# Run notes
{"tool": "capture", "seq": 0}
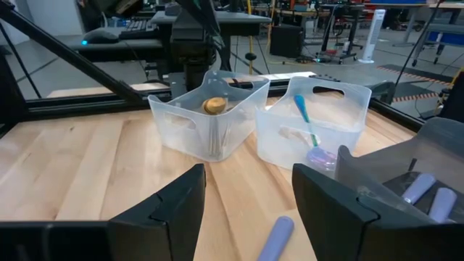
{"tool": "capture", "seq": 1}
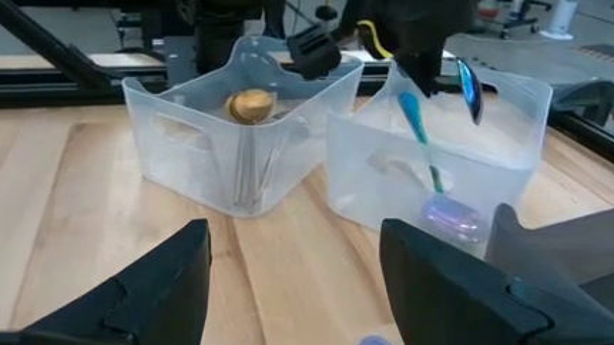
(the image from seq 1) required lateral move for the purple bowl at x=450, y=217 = right
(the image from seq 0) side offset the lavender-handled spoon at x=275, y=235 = right: 0.035 metres
